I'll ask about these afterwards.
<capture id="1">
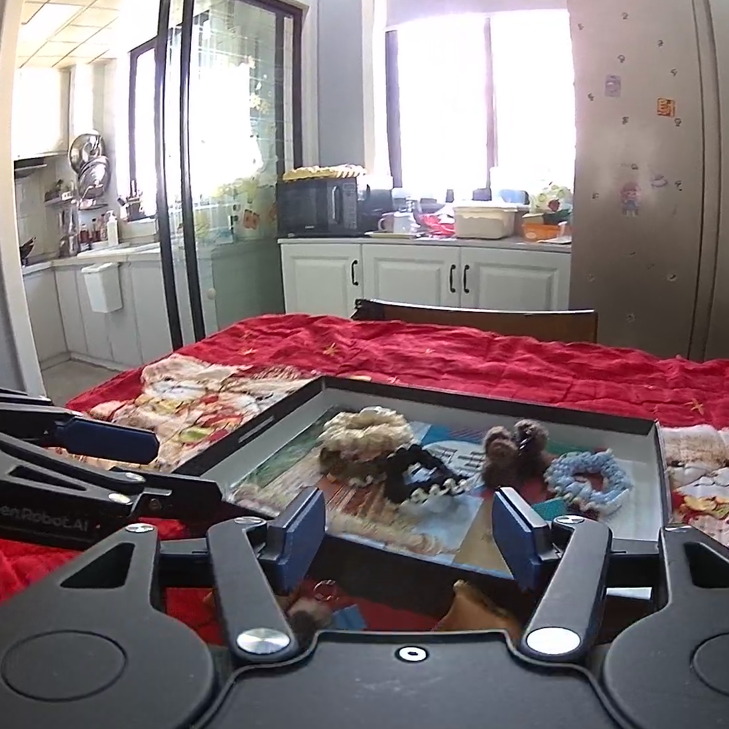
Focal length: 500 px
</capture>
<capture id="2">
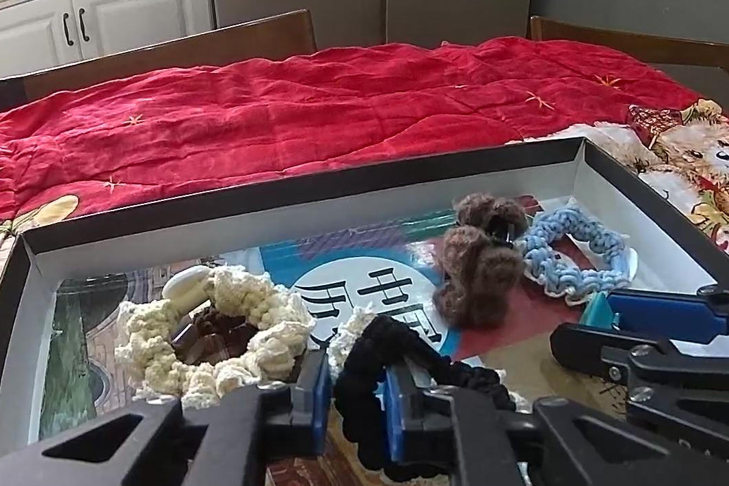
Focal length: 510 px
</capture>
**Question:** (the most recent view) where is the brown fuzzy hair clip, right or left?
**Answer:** right

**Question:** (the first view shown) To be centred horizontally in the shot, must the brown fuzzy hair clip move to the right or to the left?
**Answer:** left

